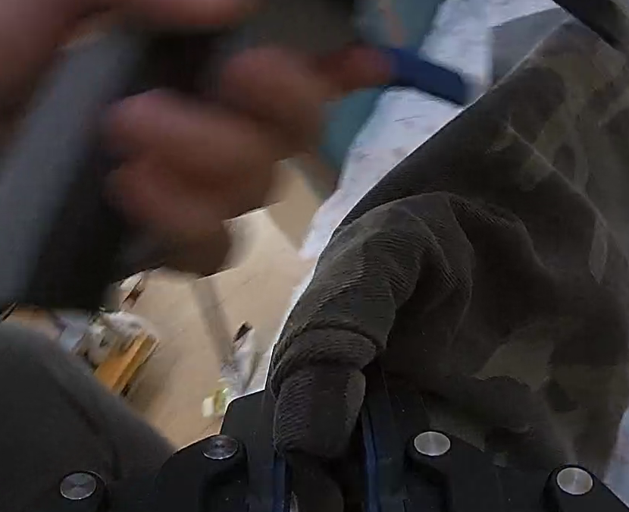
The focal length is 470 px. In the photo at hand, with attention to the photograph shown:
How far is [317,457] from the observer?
0.287 feet

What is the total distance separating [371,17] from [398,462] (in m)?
0.846

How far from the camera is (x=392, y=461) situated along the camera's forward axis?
8.0 centimetres

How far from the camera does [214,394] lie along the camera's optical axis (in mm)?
1308

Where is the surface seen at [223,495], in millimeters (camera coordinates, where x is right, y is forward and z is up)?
(-16, 75, -43)

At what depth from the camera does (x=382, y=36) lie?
31.42 inches

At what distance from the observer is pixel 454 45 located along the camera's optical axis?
871mm

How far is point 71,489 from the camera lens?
66 millimetres

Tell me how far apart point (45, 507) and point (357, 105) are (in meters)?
0.690

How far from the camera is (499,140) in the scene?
13.5 centimetres

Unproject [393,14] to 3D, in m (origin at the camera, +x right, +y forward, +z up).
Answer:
(0.160, 0.854, 0.492)

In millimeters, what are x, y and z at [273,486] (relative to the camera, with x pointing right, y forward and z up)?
(-8, 79, -43)

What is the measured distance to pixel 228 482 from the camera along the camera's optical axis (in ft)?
0.256

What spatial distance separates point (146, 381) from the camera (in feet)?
5.240
